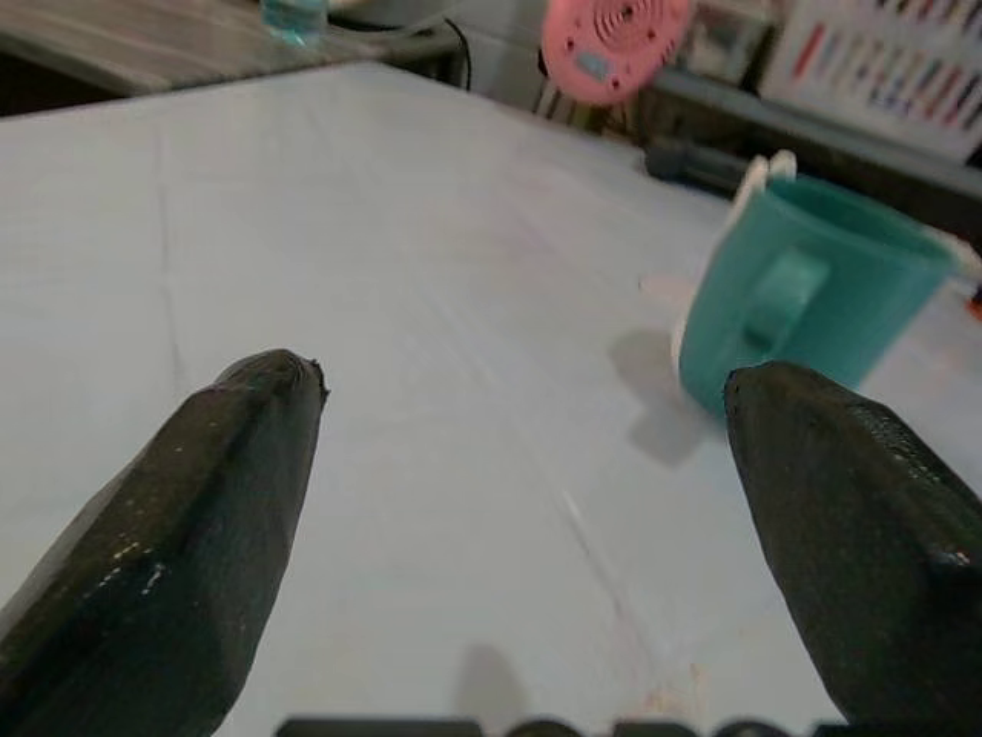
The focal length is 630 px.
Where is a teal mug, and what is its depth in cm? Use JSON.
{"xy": [820, 275], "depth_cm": 21.2}
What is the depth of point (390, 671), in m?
0.148
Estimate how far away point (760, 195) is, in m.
0.235
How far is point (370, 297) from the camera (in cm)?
28.7
